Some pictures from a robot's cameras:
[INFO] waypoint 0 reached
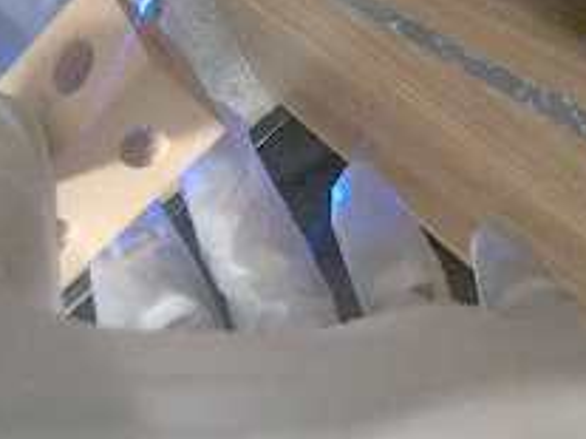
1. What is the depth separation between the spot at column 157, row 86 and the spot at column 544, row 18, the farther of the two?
135 millimetres
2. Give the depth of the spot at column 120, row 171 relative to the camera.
127 millimetres
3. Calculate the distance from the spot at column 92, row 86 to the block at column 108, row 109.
6 millimetres
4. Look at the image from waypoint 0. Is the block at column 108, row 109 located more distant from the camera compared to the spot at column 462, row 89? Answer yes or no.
no
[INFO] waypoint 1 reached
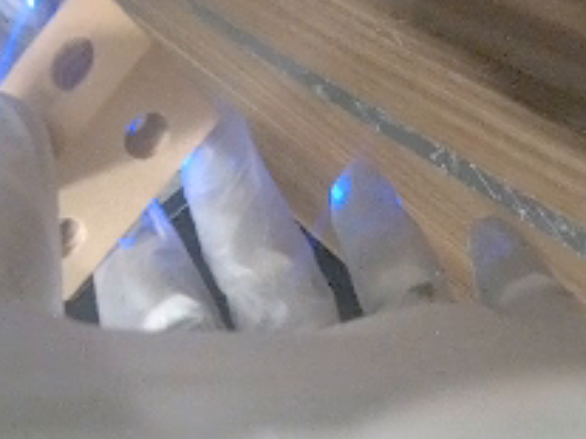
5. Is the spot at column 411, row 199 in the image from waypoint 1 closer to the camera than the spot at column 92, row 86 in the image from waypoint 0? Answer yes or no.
no
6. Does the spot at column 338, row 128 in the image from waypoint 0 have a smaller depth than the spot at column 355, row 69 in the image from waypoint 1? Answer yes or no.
no
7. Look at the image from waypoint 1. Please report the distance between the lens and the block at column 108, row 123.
120 millimetres
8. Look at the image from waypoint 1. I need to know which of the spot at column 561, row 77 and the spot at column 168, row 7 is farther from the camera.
the spot at column 168, row 7
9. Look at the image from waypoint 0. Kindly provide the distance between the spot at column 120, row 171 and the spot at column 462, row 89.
264 millimetres
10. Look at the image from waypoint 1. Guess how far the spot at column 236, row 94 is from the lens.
544 millimetres
